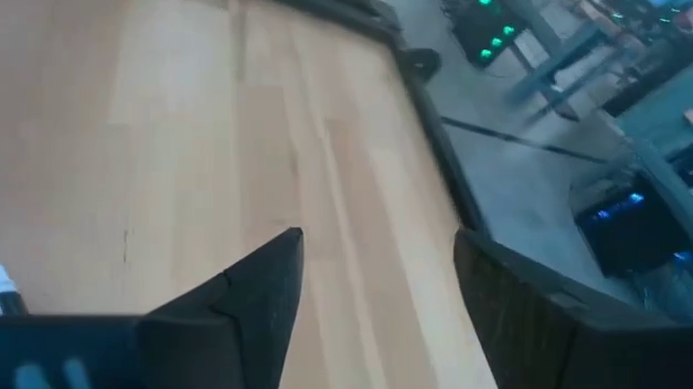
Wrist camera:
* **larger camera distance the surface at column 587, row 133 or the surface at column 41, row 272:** surface at column 587, row 133
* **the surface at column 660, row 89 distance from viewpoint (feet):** 10
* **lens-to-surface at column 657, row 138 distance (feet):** 10
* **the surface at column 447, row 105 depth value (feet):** 8
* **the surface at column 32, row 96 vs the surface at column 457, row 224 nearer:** surface at column 32, row 96
